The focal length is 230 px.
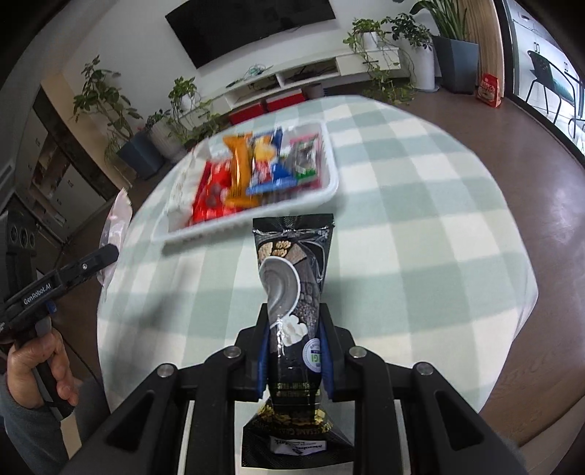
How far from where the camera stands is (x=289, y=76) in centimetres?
152.4

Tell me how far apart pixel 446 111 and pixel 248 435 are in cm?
186.7

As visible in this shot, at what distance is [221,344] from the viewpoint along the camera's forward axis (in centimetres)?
19.3

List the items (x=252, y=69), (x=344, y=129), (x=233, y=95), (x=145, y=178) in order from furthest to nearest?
(x=145, y=178), (x=233, y=95), (x=252, y=69), (x=344, y=129)

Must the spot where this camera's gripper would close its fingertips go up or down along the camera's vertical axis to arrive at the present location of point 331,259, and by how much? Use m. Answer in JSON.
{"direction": "up", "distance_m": 0.031}

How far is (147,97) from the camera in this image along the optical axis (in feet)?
4.956

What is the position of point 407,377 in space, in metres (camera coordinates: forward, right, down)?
(0.064, 0.041, 0.044)

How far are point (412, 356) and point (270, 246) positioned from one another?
128 mm

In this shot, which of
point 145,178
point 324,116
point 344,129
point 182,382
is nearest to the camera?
point 182,382

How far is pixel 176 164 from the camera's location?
195.9cm

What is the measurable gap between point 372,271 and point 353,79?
2216mm

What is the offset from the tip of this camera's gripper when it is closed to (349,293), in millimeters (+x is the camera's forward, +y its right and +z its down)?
(53, 46, -3)

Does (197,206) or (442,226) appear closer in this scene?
(442,226)

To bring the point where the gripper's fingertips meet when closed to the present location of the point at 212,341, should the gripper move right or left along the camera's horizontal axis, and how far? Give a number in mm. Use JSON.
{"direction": "left", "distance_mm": 80}

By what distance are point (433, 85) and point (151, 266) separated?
224.9 centimetres

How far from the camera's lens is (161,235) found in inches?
11.81

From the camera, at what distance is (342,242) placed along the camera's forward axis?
0.697ft

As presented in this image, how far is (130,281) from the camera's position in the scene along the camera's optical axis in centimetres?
30.8

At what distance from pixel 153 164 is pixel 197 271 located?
245.7 centimetres

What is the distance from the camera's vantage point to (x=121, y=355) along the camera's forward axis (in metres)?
0.226

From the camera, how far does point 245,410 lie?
0.150 metres

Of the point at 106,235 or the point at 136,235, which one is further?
the point at 136,235

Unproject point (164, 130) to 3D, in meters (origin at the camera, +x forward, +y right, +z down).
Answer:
(1.677, -1.253, -1.199)

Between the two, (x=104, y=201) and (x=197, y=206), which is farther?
(x=104, y=201)

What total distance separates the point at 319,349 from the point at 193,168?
33.2 centimetres

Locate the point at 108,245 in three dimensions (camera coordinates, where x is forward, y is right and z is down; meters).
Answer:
(0.166, -0.184, -0.008)

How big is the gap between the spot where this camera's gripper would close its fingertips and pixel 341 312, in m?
0.061
